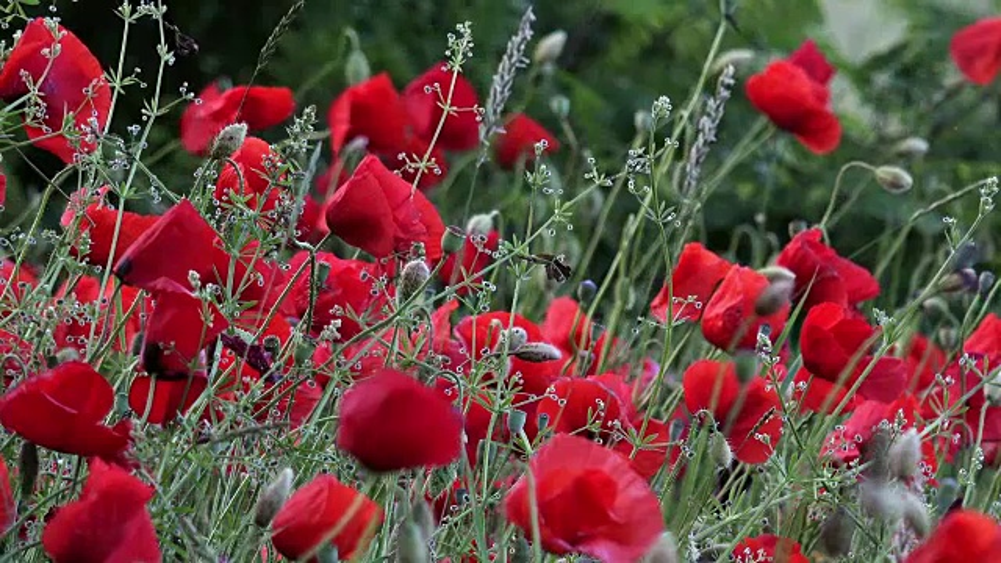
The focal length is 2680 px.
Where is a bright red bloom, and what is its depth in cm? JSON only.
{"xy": [398, 424], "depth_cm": 103.3}
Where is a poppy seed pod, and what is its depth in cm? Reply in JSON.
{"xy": [272, 498], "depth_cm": 107.2}
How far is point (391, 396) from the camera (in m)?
1.029
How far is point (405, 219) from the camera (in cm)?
128.2
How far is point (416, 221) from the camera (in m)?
1.290
